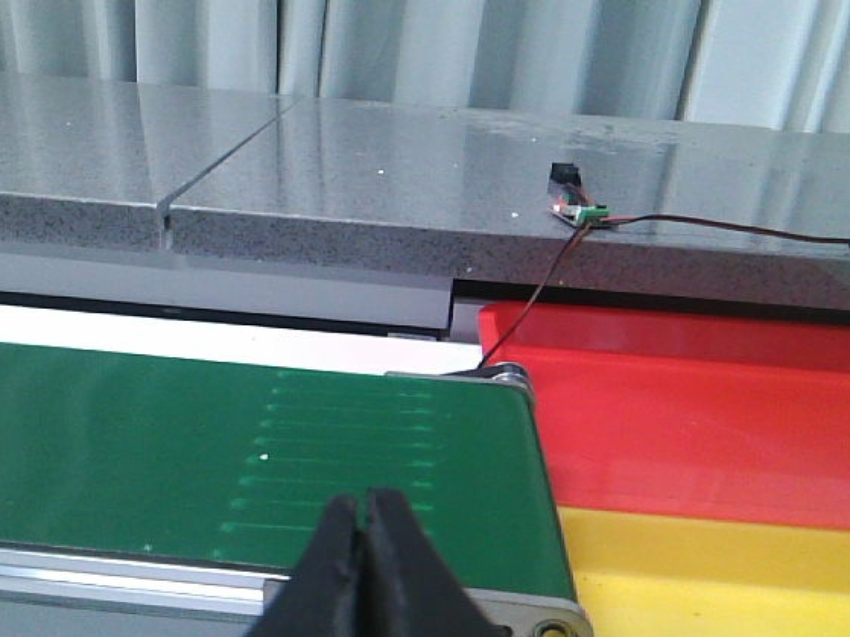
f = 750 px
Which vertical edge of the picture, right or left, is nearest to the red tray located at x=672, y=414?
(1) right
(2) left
1
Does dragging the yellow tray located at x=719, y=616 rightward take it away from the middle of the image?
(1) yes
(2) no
1
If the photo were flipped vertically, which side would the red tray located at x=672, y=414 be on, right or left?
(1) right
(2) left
1
